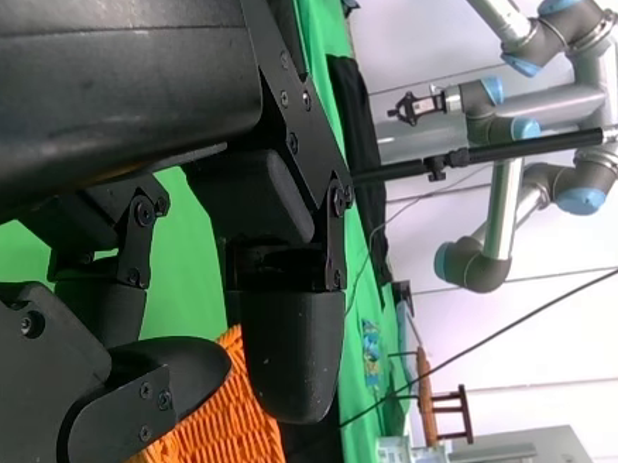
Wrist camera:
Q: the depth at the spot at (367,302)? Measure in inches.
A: around 41.8 in
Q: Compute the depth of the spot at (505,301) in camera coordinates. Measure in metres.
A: around 2.019 m
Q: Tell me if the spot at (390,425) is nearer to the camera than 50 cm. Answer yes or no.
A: no
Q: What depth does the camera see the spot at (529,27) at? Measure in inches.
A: around 59.7 in
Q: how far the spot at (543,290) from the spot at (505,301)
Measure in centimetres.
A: around 13.3 cm
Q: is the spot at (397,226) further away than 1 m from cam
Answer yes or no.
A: yes
